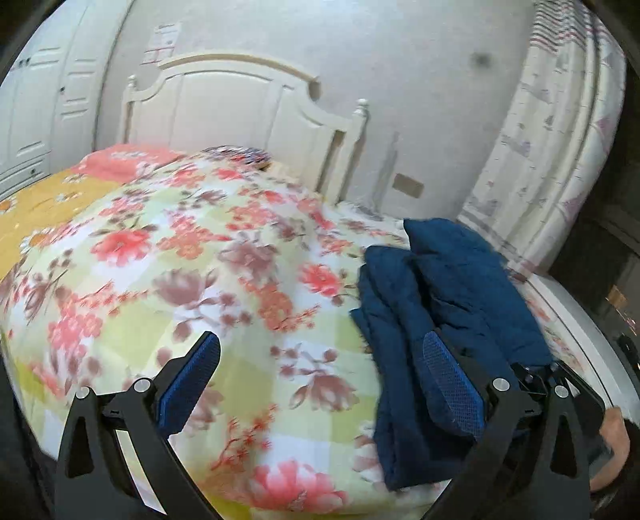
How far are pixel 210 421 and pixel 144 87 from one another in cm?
185.0

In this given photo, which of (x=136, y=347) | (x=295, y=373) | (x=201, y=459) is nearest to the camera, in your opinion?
(x=201, y=459)

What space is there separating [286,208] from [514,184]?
111.4cm

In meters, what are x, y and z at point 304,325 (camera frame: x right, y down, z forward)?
(-0.019, 0.070, 0.282)

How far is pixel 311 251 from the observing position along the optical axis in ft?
1.391

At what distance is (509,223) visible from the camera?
33.86 inches

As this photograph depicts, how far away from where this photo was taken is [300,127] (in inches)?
44.26

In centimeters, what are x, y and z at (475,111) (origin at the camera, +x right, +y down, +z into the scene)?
(88.6, -88.2, 100.7)

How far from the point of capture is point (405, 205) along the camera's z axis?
134.2cm

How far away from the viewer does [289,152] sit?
1.199 metres

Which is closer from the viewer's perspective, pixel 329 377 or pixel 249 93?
pixel 329 377

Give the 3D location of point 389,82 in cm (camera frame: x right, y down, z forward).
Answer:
(36.0, -95.6, 100.4)

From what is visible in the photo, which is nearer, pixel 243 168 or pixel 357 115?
pixel 243 168

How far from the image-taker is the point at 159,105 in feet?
3.363

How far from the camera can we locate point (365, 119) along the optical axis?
107.3 centimetres

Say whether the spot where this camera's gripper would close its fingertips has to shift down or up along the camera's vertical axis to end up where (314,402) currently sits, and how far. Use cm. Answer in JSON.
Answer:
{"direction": "down", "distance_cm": 8.9}

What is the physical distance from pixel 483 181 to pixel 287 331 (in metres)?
1.224

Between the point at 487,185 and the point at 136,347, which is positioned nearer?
the point at 136,347

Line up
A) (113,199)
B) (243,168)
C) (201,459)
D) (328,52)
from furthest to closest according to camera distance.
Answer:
(328,52)
(243,168)
(113,199)
(201,459)

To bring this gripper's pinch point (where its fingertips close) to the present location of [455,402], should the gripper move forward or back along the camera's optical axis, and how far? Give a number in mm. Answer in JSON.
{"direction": "back", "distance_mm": 60}

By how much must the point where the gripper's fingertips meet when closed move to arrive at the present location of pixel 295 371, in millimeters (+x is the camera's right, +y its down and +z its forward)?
(-24, 68, 92)

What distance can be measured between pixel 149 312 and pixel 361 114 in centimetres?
123.2

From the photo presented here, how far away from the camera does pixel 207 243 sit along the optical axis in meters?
0.284

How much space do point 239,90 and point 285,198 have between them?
1006mm

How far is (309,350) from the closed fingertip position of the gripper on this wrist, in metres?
0.135

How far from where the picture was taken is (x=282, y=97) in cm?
104.2

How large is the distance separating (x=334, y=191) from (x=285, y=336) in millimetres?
1135
